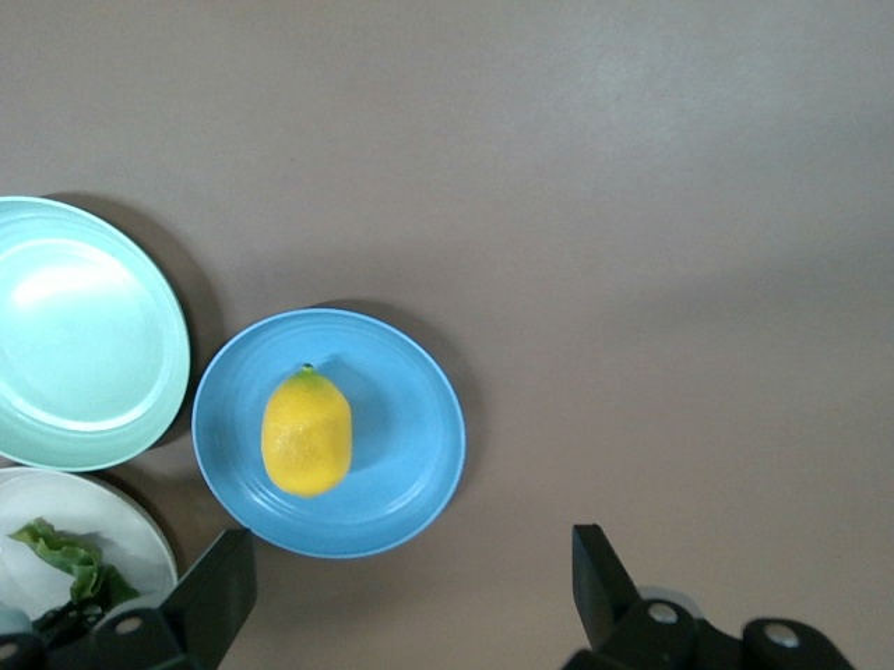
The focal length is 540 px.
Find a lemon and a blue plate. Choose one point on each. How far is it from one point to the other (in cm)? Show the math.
Lemon: at (305, 433), depth ≈ 34.9 cm
Blue plate: at (405, 419), depth ≈ 39.9 cm
Gap across the image ≈ 6.1 cm
Depth gap = 39.9 - 34.9 = 5.0 cm
Straight-line distance = sqrt(gap across the image^2 + depth gap^2) = sqrt(6.1^2 + 5.0^2) = 7.9 cm
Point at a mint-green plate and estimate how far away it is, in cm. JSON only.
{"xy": [84, 335], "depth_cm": 38.9}
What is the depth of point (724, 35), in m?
0.34
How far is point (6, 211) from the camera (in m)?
0.35
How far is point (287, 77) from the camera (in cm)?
35.1
